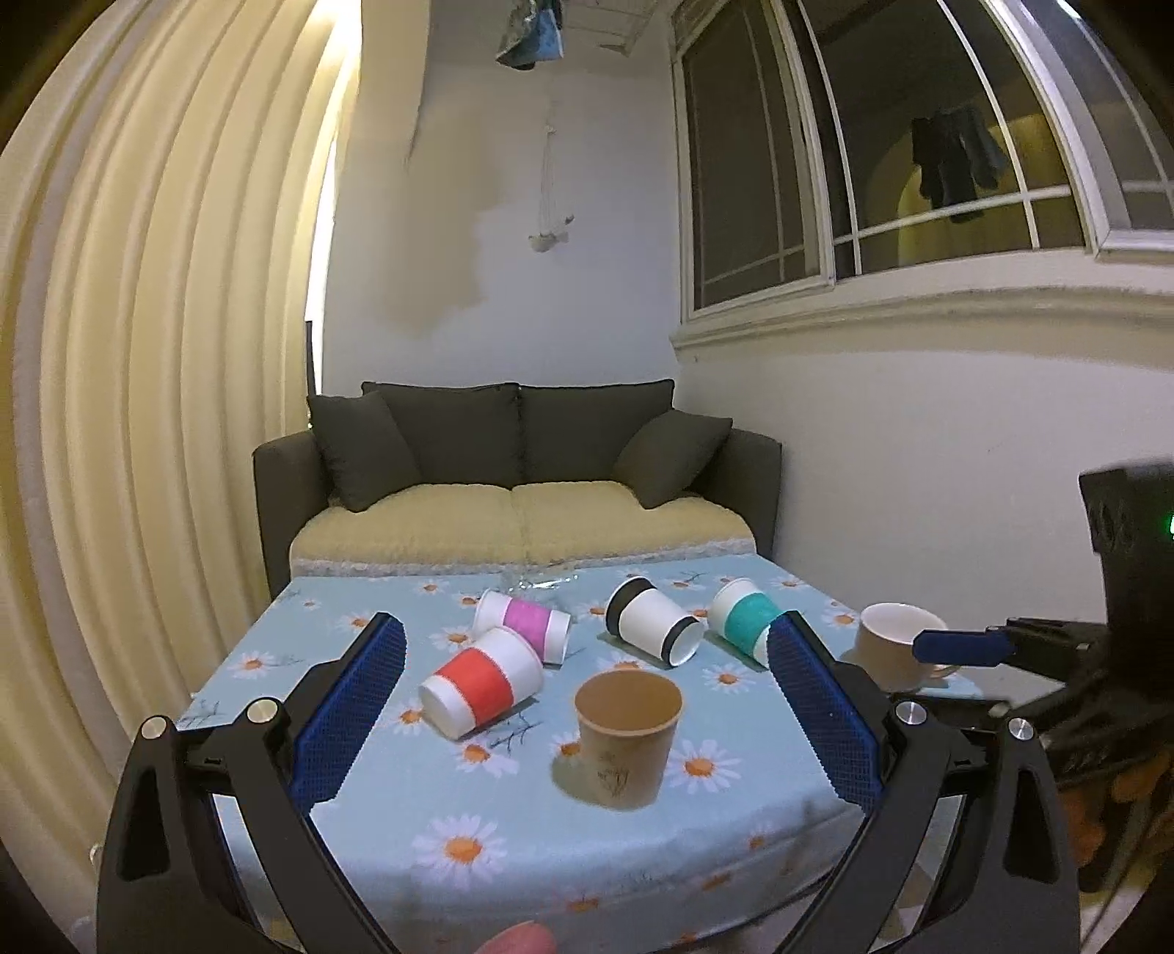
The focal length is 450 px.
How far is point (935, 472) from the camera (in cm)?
67.0
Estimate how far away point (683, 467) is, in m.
1.25
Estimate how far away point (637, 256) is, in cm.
163.6
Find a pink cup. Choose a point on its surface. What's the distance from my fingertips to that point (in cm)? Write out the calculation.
Where the fingertips would meet: pixel (589, 610), depth ≈ 13.1 cm
Pink cup: pixel (544, 627), depth ≈ 43.6 cm
Ahead = object depth - fingertip depth = 43.6 - 13.1 = 30.5 cm
Right of the fingertips ≈ -4.6 cm
Down from the fingertips ≈ 10.0 cm
Distance = √(ahead² + right² + down²) = √(30.5² + (-4.6)² + 10.0²) = 32.4 cm
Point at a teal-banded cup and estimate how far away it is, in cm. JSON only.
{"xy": [743, 614], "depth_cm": 45.6}
